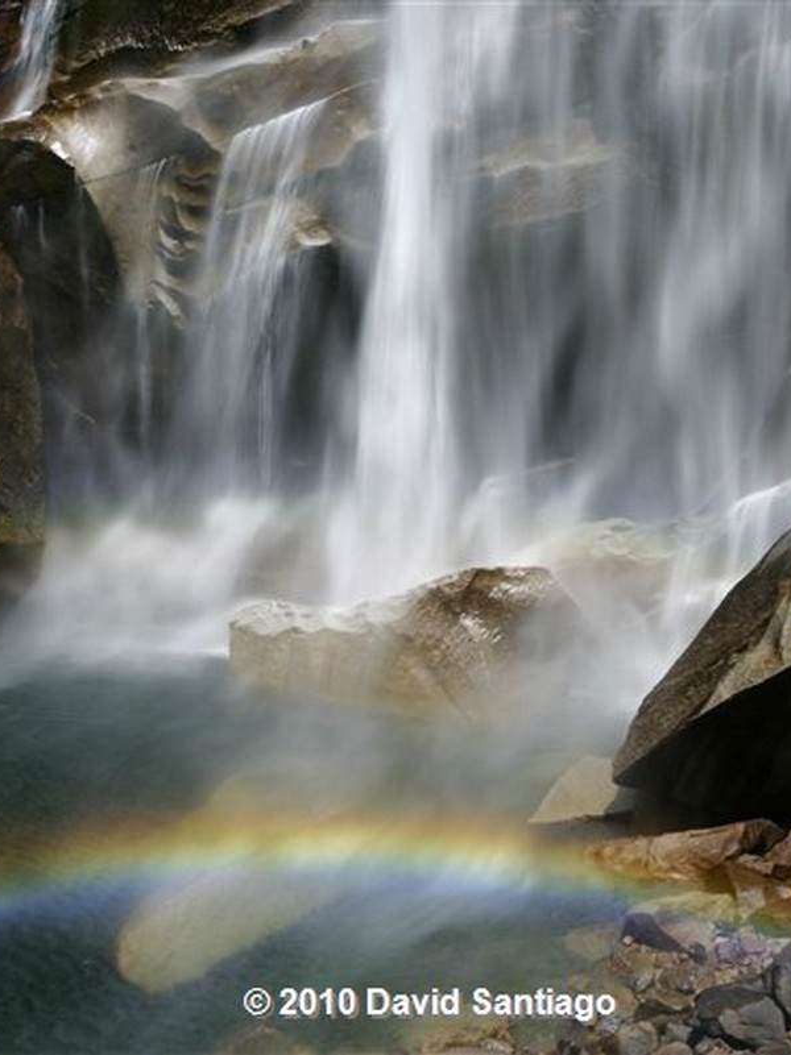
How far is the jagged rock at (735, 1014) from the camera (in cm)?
475.6
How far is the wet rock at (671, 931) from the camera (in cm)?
571.1
